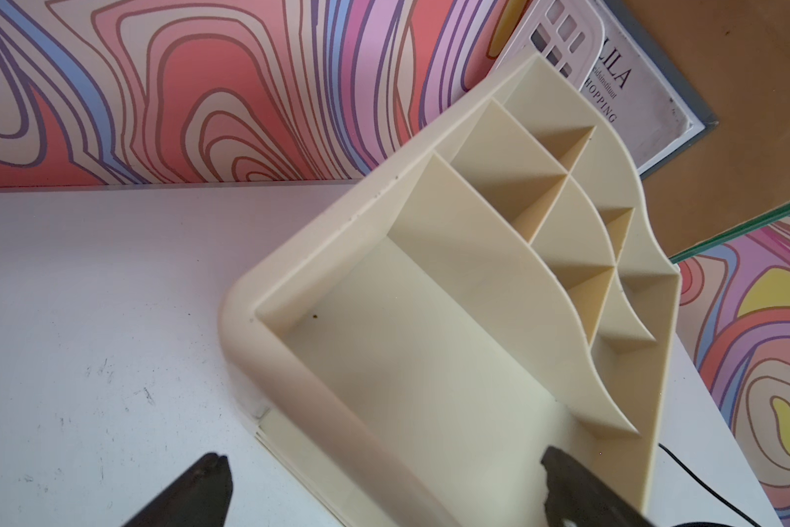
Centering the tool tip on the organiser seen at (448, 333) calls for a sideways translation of 3.3 centimetres to the right.
